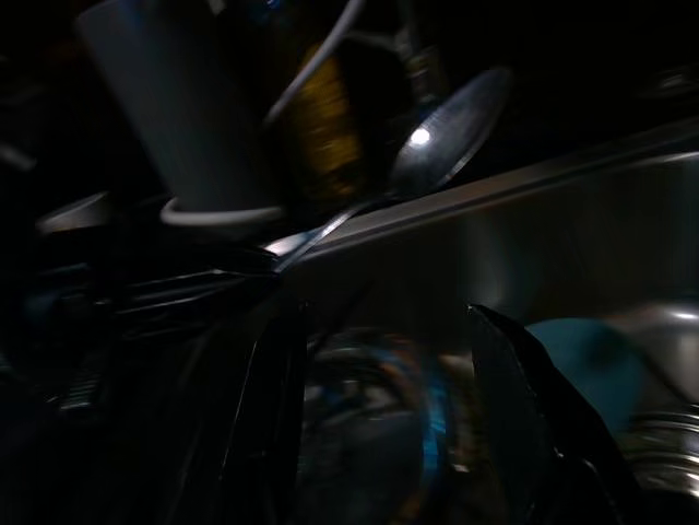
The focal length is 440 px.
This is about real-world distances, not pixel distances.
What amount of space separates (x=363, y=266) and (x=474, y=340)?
13.08 inches

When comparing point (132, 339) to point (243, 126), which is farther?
point (243, 126)

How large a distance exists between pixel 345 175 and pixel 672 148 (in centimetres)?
30.1

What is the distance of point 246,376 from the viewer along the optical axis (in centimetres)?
7.9

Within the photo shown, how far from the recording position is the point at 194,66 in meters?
0.395

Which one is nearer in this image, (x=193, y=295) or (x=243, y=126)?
(x=193, y=295)

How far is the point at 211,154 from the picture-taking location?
1.398 feet

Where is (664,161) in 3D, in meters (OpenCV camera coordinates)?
(0.270, -0.077, 0.378)

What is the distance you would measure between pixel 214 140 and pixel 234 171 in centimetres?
3.4

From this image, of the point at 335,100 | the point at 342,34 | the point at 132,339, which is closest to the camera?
the point at 132,339

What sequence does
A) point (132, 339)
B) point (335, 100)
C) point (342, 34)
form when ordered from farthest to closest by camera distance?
1. point (335, 100)
2. point (342, 34)
3. point (132, 339)

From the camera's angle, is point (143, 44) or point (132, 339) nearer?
point (132, 339)

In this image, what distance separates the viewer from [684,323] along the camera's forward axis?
0.412 metres

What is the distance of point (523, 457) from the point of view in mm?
75

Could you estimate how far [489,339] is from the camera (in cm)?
9.6

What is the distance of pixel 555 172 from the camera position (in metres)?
0.405

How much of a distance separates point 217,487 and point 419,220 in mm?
379

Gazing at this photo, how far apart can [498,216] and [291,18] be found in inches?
10.62

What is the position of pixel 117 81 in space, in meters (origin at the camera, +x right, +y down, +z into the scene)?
(-0.211, -0.155, 0.407)

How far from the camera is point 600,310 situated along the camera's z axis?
1.436 feet

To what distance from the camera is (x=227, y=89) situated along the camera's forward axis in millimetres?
416

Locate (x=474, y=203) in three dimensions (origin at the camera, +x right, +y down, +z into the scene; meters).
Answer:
(0.118, -0.045, 0.415)

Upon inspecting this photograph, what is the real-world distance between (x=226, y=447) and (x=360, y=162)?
442 millimetres
